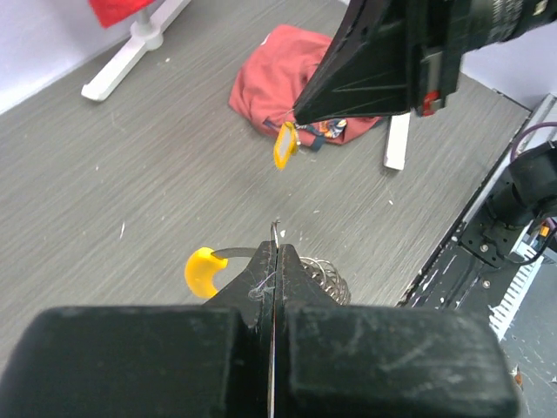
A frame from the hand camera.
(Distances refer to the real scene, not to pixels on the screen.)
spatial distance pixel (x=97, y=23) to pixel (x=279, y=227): 524 millimetres.
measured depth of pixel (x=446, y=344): 33 millimetres.
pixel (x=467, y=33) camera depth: 171 millimetres.
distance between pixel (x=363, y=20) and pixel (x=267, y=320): 180 millimetres.
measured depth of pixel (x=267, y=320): 75 millimetres.
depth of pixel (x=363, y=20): 189 millimetres.
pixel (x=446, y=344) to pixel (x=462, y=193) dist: 605 millimetres.
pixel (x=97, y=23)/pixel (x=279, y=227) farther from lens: Pixel (x=97, y=23).
